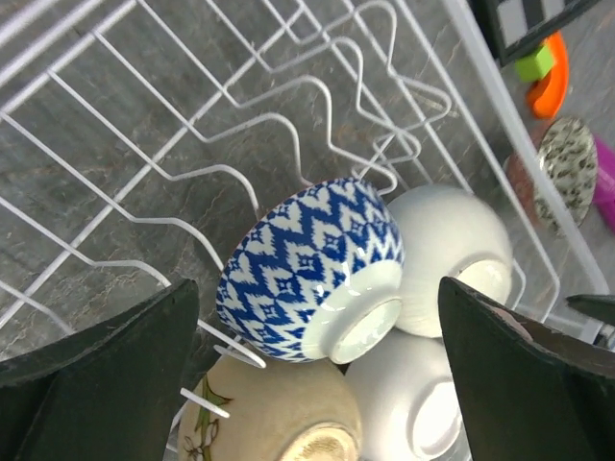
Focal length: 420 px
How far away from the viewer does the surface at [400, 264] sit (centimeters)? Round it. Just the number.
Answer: 22
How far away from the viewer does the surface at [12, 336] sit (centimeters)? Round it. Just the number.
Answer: 23
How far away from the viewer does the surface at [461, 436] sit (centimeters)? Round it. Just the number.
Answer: 44
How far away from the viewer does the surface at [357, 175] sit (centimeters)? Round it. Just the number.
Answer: 33
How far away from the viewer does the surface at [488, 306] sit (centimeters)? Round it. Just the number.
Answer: 11
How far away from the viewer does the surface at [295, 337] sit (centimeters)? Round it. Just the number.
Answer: 20
